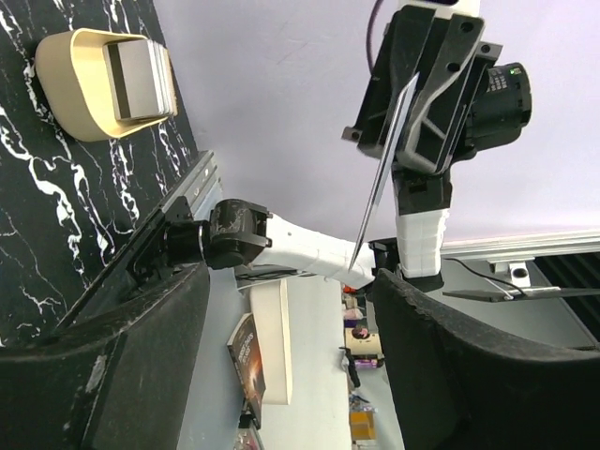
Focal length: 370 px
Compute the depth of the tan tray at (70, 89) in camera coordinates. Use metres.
0.325 metres
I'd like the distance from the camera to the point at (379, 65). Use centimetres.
25.9 centimetres
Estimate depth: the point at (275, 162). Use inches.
30.4 inches
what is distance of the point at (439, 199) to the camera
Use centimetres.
38.1 centimetres
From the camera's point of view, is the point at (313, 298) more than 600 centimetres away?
No
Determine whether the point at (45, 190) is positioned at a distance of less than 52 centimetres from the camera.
Yes
